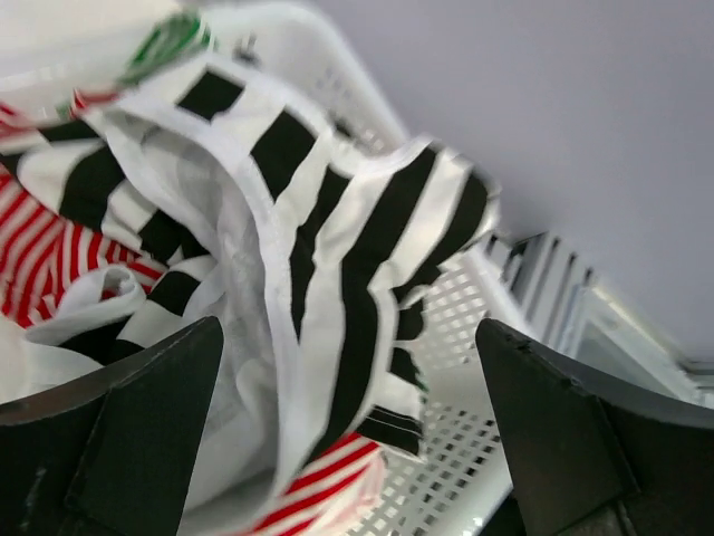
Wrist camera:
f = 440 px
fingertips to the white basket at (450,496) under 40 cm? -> yep
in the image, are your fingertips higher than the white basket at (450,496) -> yep
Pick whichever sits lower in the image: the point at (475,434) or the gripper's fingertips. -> the point at (475,434)
